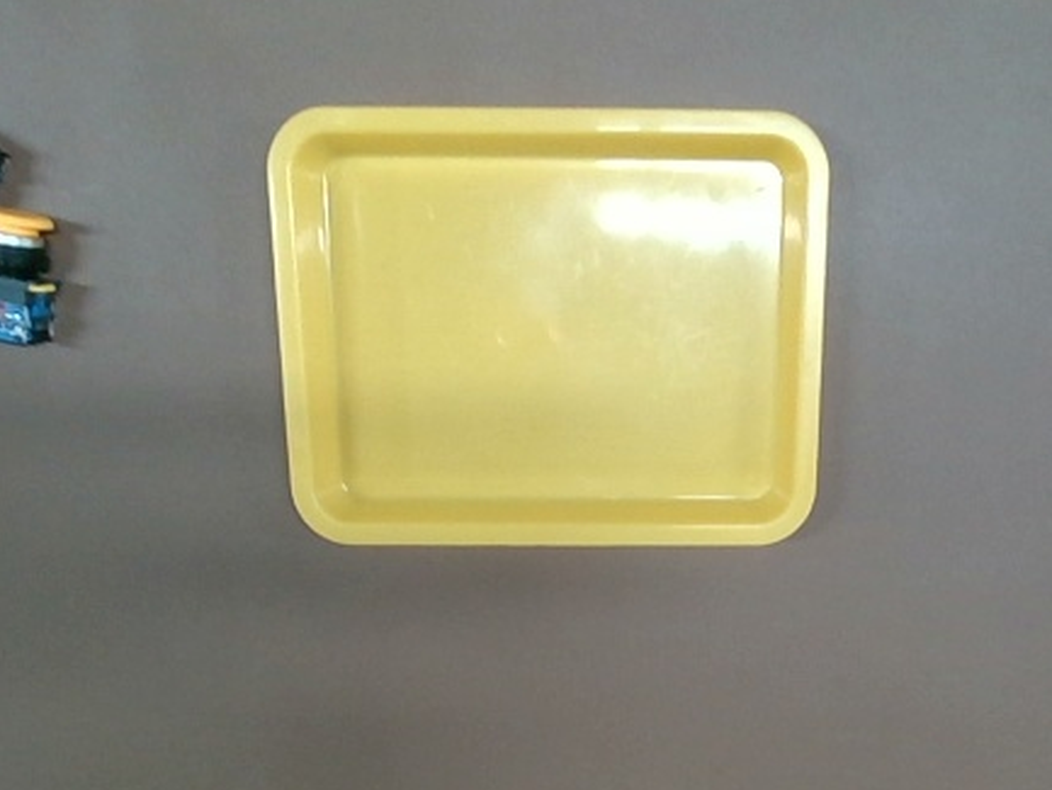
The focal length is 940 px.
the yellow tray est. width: 331mm
